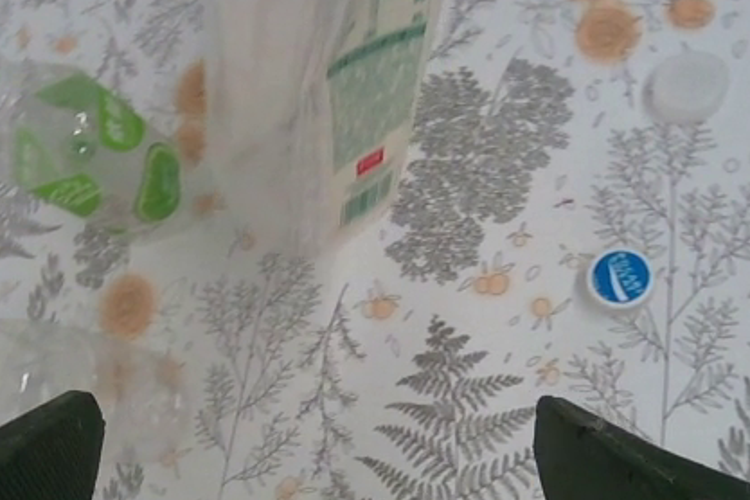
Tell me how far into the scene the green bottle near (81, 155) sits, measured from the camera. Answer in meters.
about 0.342 meters

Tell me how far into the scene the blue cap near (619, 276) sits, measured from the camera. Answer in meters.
about 0.318 meters

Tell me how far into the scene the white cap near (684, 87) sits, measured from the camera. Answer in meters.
about 0.335 meters

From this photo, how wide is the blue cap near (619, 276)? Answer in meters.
about 0.027 meters

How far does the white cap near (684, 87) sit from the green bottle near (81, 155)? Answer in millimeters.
about 292 millimeters

